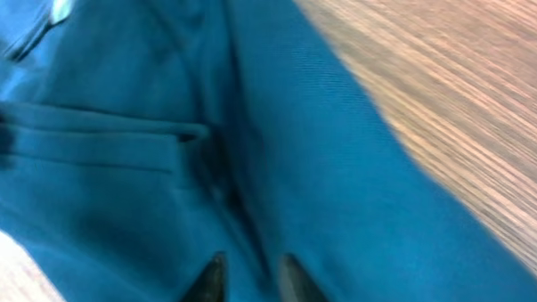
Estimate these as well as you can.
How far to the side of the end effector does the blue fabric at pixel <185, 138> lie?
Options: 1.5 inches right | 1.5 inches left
1.5 inches left
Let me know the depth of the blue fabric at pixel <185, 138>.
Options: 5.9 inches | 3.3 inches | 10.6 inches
5.9 inches
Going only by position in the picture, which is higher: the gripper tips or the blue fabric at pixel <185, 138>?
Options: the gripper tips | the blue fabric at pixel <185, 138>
the blue fabric at pixel <185, 138>
